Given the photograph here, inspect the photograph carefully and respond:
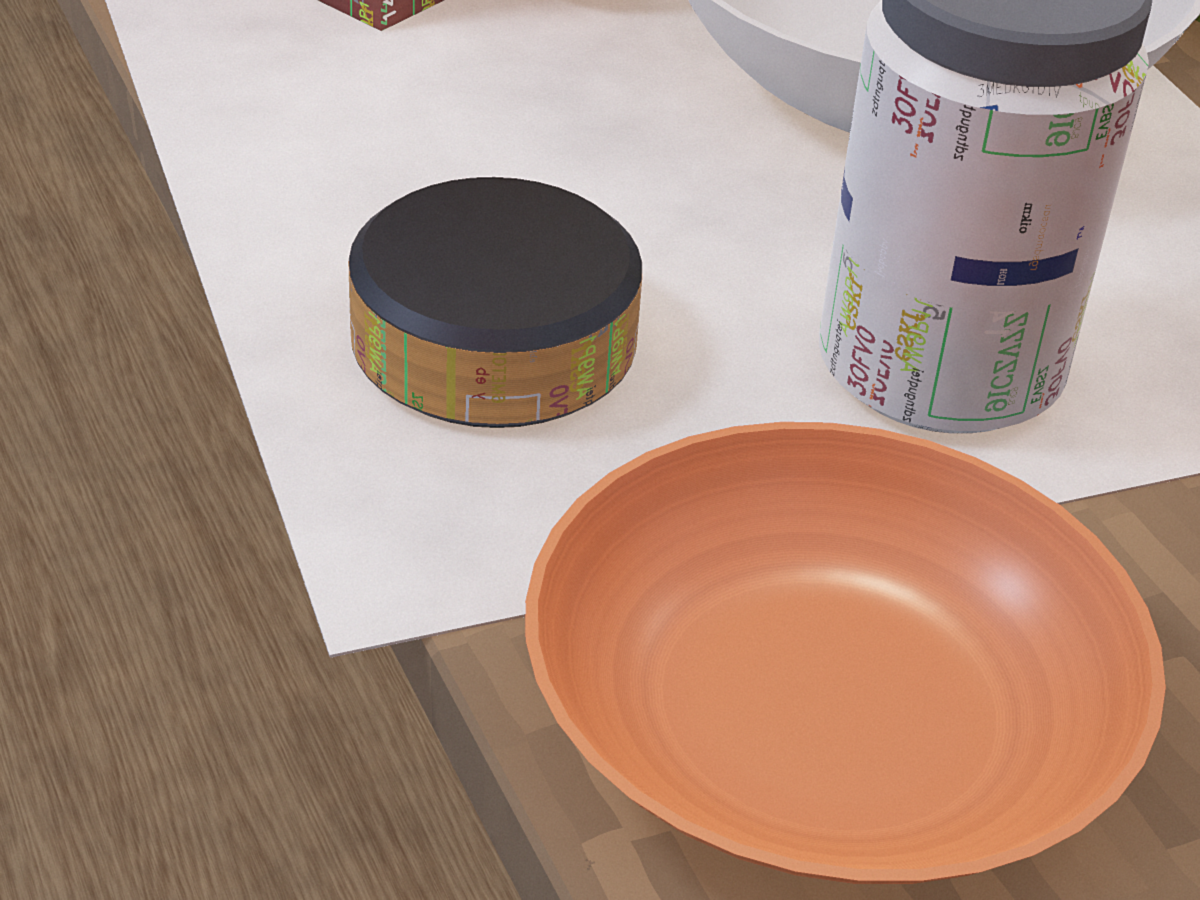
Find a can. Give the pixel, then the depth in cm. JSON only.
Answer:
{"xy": [494, 301], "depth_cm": 56.2}

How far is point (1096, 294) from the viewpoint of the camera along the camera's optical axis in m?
0.64

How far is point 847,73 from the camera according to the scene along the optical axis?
0.64m

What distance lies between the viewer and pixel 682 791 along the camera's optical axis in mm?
465

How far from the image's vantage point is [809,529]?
0.53m

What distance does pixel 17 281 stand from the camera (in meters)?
1.78

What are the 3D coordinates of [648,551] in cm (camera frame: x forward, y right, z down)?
(51.8, 1.2, 2.6)

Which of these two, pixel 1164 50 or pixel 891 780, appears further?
pixel 1164 50

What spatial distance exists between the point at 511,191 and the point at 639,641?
0.544 ft

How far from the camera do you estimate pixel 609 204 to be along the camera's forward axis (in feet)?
2.19

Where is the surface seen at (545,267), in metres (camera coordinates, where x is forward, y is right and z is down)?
(0.576, -0.016, -0.052)

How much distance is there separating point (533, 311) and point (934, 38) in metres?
0.13

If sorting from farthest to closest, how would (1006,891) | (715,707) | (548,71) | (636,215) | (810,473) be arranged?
(548,71) → (636,215) → (810,473) → (715,707) → (1006,891)

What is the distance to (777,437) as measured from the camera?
53.4 cm

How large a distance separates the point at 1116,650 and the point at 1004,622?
1.32 inches

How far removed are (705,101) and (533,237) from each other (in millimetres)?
158

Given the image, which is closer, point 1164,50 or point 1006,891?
point 1006,891

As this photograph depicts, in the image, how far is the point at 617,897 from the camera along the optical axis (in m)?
0.45
